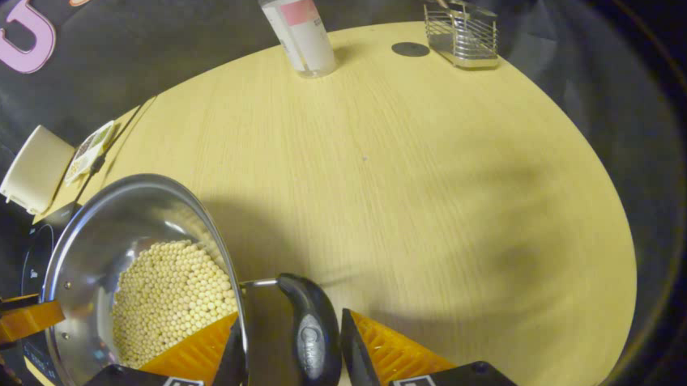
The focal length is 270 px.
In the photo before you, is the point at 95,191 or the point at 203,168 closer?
the point at 203,168

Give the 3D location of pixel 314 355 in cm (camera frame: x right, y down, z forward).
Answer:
(-0.9, 8.2, 9.5)

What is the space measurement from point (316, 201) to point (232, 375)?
166mm

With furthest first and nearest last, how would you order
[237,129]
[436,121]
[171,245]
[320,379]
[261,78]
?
[261,78] > [237,129] > [436,121] > [171,245] > [320,379]

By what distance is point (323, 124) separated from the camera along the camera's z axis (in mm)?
270

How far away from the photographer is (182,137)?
1.041 ft

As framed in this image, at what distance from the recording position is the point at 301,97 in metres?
0.307

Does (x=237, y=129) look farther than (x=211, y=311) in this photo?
Yes

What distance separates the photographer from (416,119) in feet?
0.830

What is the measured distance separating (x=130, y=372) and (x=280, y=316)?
128 mm

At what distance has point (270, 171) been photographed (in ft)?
0.808

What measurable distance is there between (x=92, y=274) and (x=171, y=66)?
47.6 cm

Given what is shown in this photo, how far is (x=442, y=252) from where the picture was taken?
17.8 cm

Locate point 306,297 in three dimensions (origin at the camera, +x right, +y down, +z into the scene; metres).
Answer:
(-0.016, 0.057, 0.114)

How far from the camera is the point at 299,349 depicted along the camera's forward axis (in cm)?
9.9

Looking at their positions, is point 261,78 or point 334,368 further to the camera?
point 261,78

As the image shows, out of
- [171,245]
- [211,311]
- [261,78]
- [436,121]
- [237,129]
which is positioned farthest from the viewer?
[261,78]

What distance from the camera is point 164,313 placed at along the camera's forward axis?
0.546ft

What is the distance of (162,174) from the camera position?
283 mm

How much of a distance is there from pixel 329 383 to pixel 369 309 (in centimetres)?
7.9

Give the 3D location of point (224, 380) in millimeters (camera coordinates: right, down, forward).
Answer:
(-40, 78, 64)

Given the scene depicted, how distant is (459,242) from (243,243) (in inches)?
6.95

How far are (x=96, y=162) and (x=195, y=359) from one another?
461mm
